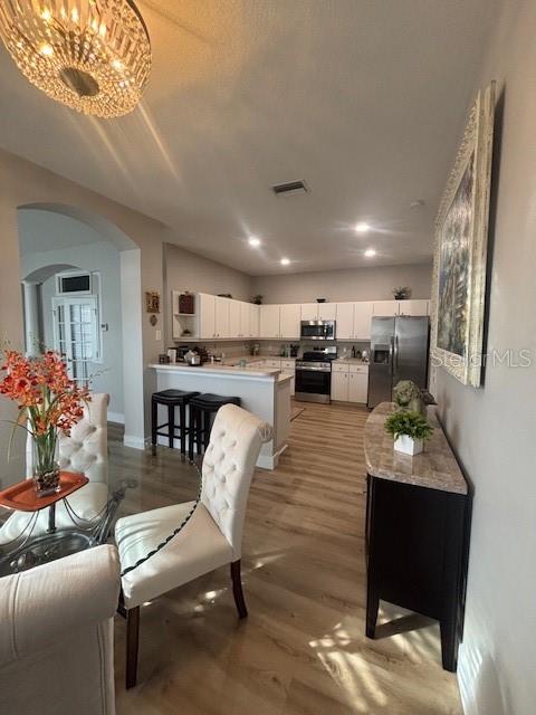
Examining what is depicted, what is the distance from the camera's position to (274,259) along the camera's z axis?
18.4 feet

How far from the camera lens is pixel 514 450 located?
84cm

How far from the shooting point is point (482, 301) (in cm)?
113

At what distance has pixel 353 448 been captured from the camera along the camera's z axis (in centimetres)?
375

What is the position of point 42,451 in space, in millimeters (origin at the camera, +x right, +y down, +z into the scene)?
(-1035, 434, 1350)

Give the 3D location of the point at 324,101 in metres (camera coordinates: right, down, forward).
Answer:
(0.34, -1.54, 1.77)

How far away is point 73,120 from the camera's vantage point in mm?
1908

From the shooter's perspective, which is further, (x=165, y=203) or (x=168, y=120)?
(x=165, y=203)

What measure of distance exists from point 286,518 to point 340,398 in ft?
12.8

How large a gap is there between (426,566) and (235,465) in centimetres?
99

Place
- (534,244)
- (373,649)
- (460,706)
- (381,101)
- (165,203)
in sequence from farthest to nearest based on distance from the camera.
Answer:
(165,203) → (381,101) → (373,649) → (460,706) → (534,244)

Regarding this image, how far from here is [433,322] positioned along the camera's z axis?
2.45 meters

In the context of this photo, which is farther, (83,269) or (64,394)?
(83,269)

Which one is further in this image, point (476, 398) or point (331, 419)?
point (331, 419)

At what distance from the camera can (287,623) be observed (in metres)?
1.50

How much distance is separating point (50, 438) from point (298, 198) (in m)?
2.95

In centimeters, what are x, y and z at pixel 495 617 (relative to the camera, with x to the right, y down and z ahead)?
(71, 81, 91)

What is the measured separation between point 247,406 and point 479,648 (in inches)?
101

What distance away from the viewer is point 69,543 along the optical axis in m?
1.35

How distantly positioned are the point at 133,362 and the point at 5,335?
4.80 feet

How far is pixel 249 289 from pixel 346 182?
472 cm

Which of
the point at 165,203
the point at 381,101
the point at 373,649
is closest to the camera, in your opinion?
the point at 373,649

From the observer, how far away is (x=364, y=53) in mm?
1461
